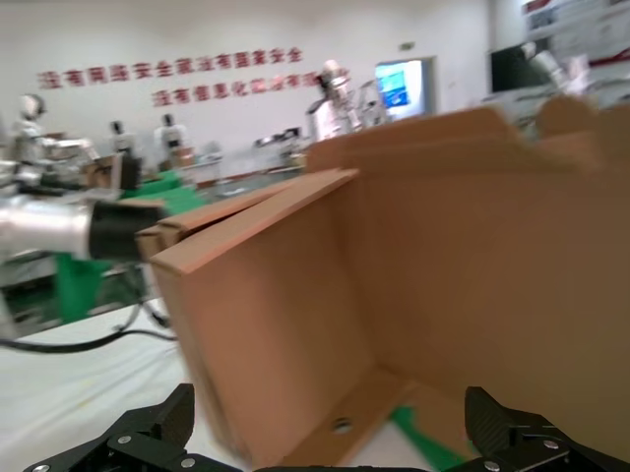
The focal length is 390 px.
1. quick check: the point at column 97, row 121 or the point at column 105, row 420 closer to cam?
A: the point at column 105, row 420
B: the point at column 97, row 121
A
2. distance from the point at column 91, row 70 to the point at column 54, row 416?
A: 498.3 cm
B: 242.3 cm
A
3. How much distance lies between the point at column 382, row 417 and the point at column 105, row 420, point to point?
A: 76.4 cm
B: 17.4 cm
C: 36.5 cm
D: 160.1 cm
C
